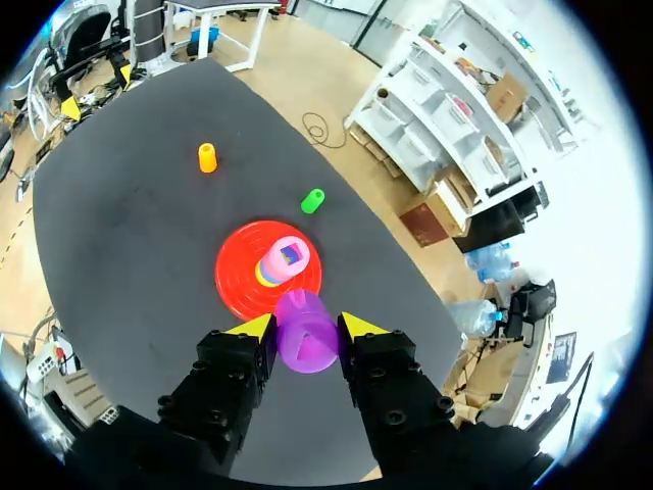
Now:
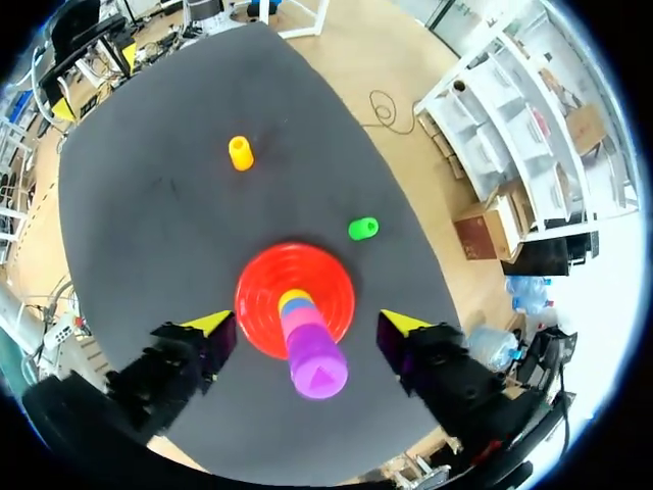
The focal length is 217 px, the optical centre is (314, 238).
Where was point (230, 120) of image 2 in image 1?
[192, 137]
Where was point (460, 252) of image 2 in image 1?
[413, 242]
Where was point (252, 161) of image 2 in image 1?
[216, 165]
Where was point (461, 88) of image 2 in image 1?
[384, 95]
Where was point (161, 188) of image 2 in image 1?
[139, 195]
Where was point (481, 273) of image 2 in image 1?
[438, 260]
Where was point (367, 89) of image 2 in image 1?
[300, 112]
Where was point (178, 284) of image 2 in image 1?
[160, 275]
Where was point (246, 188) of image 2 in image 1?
[213, 185]
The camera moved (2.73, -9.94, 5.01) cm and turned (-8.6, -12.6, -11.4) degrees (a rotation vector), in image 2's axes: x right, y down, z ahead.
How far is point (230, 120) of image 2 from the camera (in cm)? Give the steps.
Match in image 1: (192, 137)
Lens distortion: too large to triangulate
Depth ≈ 31.6 cm
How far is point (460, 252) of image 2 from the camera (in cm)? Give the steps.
Match in image 1: (413, 242)
Lens distortion: too large to triangulate
Depth ≈ 123.5 cm
